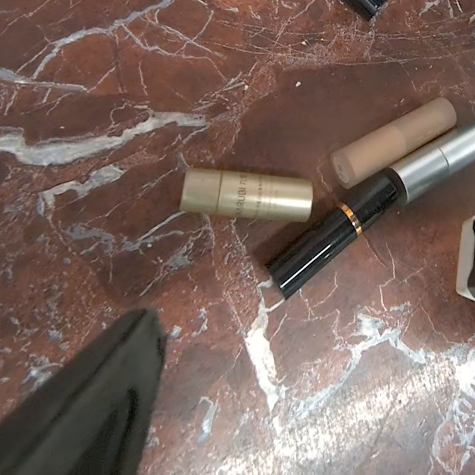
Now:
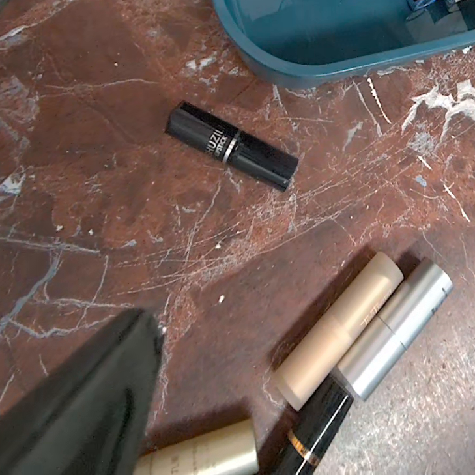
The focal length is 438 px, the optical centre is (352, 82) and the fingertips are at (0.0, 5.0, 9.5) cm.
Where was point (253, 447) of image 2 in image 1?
[310, 199]
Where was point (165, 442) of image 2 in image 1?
[231, 168]
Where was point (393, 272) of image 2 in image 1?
[451, 113]
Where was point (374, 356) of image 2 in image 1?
[426, 169]
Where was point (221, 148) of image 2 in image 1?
out of view
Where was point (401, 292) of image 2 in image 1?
[455, 131]
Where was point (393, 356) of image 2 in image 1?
[441, 176]
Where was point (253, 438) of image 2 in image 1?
[312, 191]
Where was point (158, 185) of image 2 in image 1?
out of view
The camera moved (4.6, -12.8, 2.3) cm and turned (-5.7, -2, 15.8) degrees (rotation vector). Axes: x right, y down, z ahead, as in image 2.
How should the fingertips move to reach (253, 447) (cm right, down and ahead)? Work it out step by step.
Match in image 1: (310, 199)
Lens distortion: small
Without the rotation = (310, 199) rotated by (5.7, 2, -15.8) degrees = (353, 158)
Shift in y = 158 - 447 = -289 px
Pixels from centre = 158 - 82 = 76 px
Depth = (focal length × move down - pixels from centre × move ahead) / shift = (438 × (-12.8) - 76 × 2.3) / (-289) = (-5606.4 - 174.8) / (-289) = -5781.2 / (-289) = 20.0 cm
Right of the camera ≈ -4.6 cm
Down from the camera ≈ 15.7 cm
From the fingertips = (right, down, depth) - fingertips = (-4.6, 15.7, 20.0) - (0.0, 5.0, 9.5) = (-4.6, 10.7, 10.5) cm
Is that point where the fingertips would close? no
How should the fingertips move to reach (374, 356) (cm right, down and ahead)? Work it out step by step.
Match in image 1: (426, 169)
Lens distortion: small
Without the rotation = (426, 169) rotated by (5.7, 2, -15.8) degrees = (456, 100)
Shift in y = 100 - 356 = -256 px
Pixels from centre = 100 - 82 = 18 px
Depth = (focal length × move down - pixels from centre × move ahead) / shift = (438 × (-12.8) - 18 × 2.3) / (-256) = (-5606.4 - 41.4) / (-256) = -5647.8 / (-256) = 22.1 cm
Right of the camera ≈ 1.1 cm
Down from the camera ≈ 13.0 cm
From the fingertips = (right, down, depth) - fingertips = (1.1, 13.0, 22.1) - (0.0, 5.0, 9.5) = (1.1, 8.0, 12.6) cm
Is that point where the fingertips would close? no
